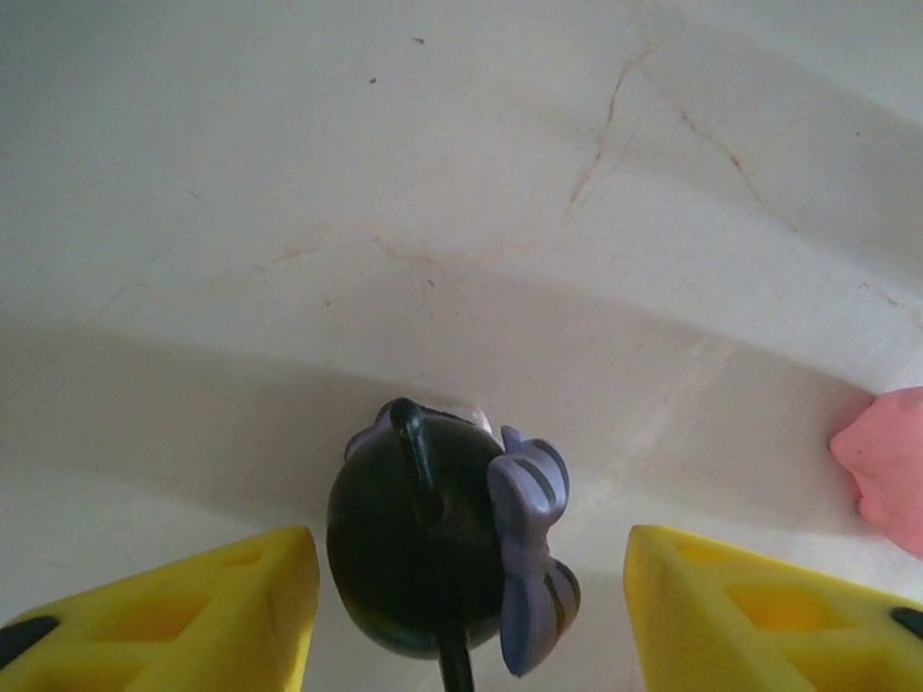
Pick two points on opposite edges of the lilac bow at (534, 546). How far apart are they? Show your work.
Real size ≈ 2.9 cm
Endpoints: (526, 440), (544, 658)
Size in pixels = √((544 - 526)² + (658 - 440)²) = 219 px
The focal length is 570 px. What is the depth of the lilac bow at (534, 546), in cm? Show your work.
Distance from the camera = focal length · real size / size in pixels = 570 · 2.9 / 219 = 7.5 cm
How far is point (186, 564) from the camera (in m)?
0.078
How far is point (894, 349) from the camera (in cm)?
14.8
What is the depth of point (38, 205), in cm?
10.7
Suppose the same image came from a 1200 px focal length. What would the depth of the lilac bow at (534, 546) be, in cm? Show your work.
Distance from the camera = focal length · real size / size in pixels = 1200 · 2.9 / 219 = 15.9 cm
